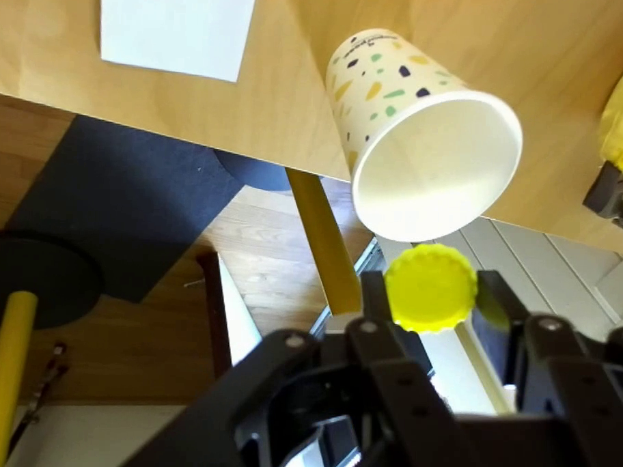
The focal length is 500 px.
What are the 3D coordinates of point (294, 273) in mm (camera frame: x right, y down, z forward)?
(-55, 137, 1714)

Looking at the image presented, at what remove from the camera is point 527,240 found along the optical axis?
114.6cm

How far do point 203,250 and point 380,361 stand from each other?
4.724 feet

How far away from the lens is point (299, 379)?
0.113m

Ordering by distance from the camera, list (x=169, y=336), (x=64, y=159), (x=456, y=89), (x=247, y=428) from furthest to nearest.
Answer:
1. (x=169, y=336)
2. (x=64, y=159)
3. (x=456, y=89)
4. (x=247, y=428)

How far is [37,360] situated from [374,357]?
1820mm

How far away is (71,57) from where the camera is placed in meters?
0.277

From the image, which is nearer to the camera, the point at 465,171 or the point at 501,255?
the point at 465,171

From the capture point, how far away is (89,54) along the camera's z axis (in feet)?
0.912

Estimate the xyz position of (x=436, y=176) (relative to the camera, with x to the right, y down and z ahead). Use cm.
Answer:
(7.3, -3.4, 29.1)

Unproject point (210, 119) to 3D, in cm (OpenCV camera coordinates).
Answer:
(-6.3, -7.2, 32.0)

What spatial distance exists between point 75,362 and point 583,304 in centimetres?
154.8

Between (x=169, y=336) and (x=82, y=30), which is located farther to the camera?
(x=169, y=336)

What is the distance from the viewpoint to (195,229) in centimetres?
140.3

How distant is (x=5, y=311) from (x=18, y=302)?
0.114 ft

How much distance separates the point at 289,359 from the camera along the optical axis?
11.1 cm

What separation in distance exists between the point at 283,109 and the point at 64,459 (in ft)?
5.923

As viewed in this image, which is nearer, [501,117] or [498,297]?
[498,297]

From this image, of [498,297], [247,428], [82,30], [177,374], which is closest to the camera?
[247,428]

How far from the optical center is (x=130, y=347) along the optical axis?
5.674ft

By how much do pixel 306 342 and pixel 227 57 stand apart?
22.3cm

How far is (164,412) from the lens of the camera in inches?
79.78

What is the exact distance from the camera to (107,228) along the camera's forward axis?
1.321 meters
